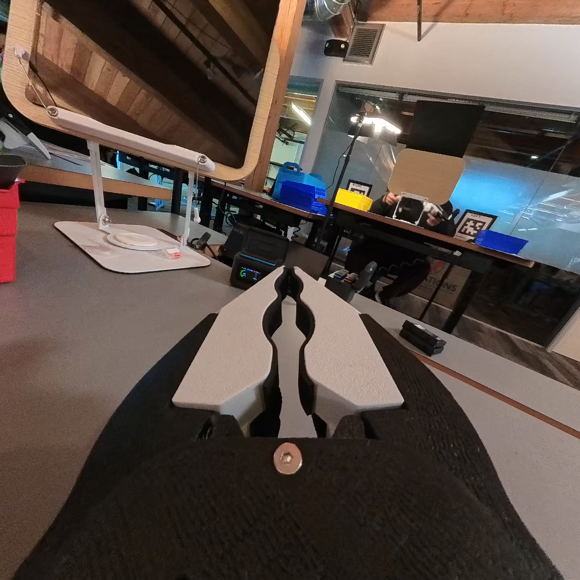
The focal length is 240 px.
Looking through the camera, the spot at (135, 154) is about 0.36 m away.
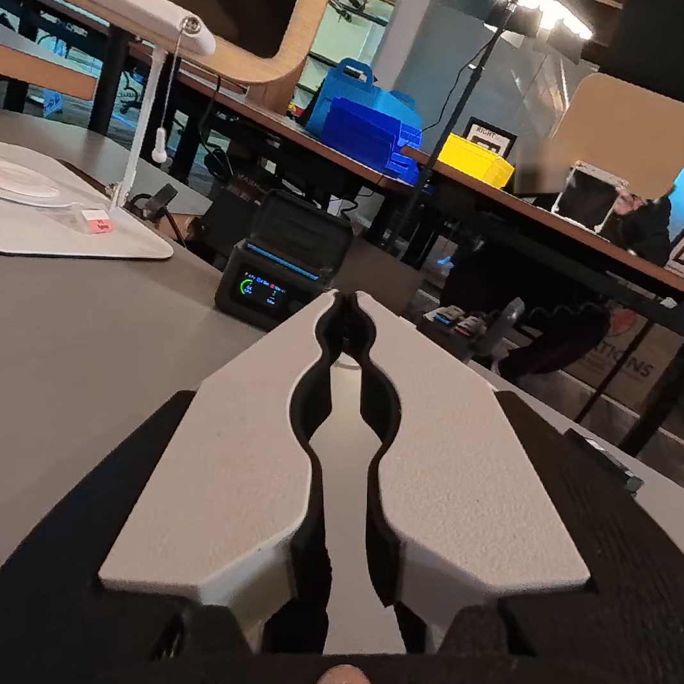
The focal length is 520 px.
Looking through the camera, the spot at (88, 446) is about 0.21 m away.
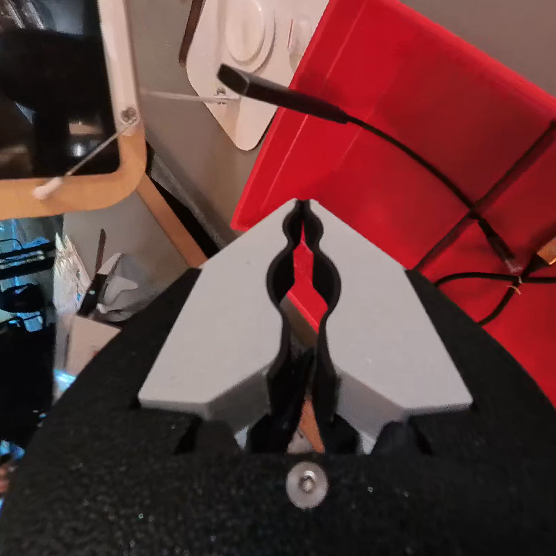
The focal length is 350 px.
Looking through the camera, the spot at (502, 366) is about 0.07 m away.
